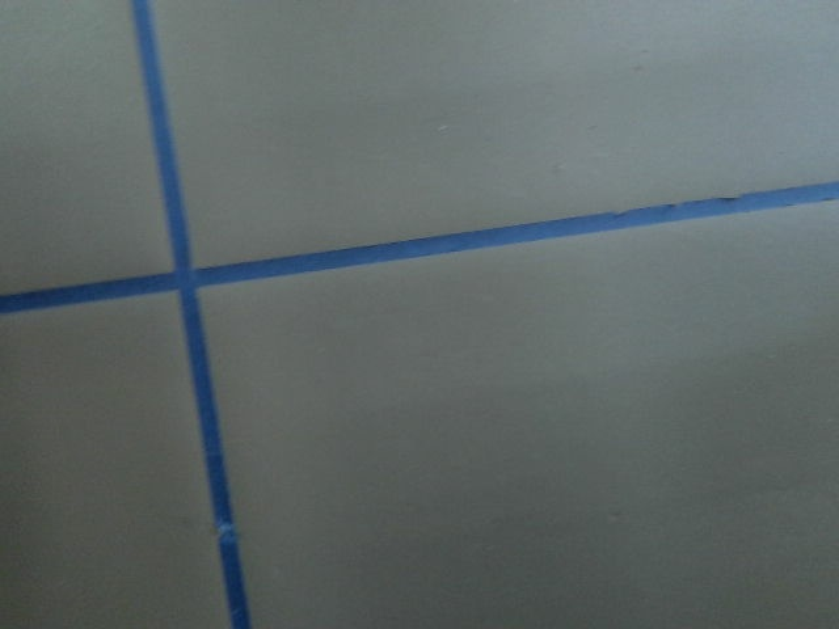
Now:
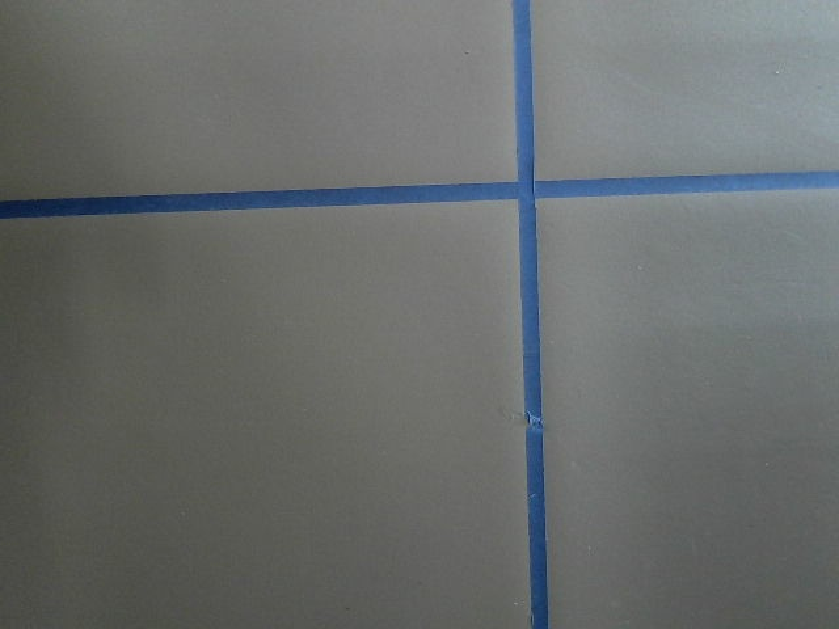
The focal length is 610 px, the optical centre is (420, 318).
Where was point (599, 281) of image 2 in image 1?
[278, 368]
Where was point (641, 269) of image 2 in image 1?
[323, 351]
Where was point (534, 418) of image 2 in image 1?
[224, 527]
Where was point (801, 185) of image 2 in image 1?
[484, 243]
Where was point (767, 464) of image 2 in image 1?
[488, 544]
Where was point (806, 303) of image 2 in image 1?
[506, 366]
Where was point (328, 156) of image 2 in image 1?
out of view
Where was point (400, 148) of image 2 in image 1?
[41, 250]
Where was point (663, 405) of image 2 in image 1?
[366, 494]
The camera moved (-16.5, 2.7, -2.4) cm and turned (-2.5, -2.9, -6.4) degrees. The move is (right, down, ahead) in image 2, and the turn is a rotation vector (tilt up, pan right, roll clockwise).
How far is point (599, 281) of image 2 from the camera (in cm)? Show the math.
Same point in image 1: (278, 368)
Lens distortion: small
Without the rotation = (278, 368) rotated by (2.5, 2.9, 6.4) degrees = (307, 327)
Disparity in x = 307 − 599 = -292 px
Pixels from centre = 307 − 420 = -113 px
Depth = (focal length × move right − pixels from centre × move ahead) ÷ disparity = (610 × (-16.5) − (-113) × (-2.4)) ÷ (-292) = (-10065 − 271.2) ÷ (-292) = -10336.2 ÷ (-292) = 35.4 cm
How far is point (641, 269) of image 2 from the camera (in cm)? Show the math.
Same point in image 1: (323, 351)
Lens distortion: small
Without the rotation = (323, 351) rotated by (2.5, 2.9, 6.4) degrees = (353, 315)
Disparity in x = 353 − 641 = -288 px
Pixels from centre = 353 − 420 = -67 px
Depth = (focal length × move right − pixels from centre × move ahead) ÷ disparity = (610 × (-16.5) − (-67) × (-2.4)) ÷ (-288) = (-10065 − 160.8) ÷ (-288) = -10225.8 ÷ (-288) = 35.5 cm
